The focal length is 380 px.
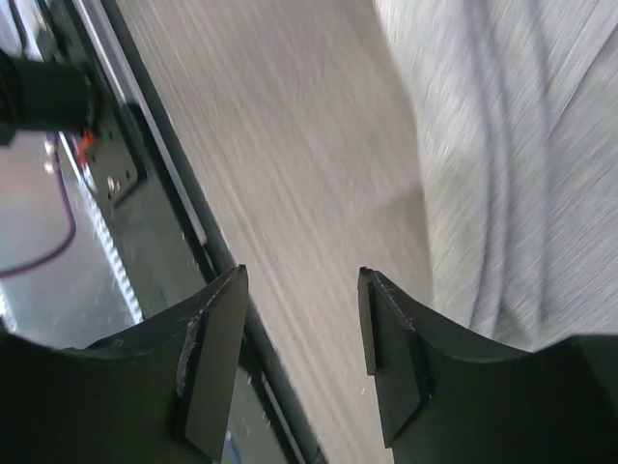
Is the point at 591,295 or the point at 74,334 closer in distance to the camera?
the point at 591,295

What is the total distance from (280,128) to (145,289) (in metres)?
0.22

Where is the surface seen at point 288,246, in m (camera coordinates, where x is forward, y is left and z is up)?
(0.255, 0.015, -0.010)

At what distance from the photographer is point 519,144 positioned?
16.9cm

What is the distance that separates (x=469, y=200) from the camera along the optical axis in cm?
18.5

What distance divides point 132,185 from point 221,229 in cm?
10.4

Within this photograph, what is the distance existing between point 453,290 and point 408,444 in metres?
0.13

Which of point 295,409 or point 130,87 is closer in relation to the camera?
point 295,409

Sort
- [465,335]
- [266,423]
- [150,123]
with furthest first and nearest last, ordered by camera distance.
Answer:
1. [150,123]
2. [266,423]
3. [465,335]

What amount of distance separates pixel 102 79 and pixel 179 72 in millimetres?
94

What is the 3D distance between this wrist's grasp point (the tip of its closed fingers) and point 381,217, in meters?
0.08

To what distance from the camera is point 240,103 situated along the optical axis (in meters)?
0.26

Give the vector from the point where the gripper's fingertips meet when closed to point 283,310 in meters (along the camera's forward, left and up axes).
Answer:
(0.119, 0.016, -0.038)

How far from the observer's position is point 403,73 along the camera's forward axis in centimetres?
18.8

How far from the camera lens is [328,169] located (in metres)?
0.23

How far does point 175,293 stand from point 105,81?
0.20 metres

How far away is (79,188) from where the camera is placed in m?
0.40

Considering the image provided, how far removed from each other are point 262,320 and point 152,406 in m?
0.22

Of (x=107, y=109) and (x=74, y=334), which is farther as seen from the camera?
(x=74, y=334)

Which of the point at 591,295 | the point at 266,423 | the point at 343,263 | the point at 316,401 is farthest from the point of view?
the point at 266,423

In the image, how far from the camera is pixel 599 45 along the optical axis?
0.15m

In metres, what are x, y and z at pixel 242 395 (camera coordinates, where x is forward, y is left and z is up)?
(0.302, 0.054, -0.132)

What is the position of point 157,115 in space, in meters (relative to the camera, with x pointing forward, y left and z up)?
(0.311, 0.126, 0.096)

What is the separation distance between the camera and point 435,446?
0.07m

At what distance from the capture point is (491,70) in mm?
169

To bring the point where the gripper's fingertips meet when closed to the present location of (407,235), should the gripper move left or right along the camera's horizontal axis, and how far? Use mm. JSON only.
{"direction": "right", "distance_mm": 55}

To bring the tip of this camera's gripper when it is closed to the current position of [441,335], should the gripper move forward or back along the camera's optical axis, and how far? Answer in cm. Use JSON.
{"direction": "back", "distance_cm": 7.0}
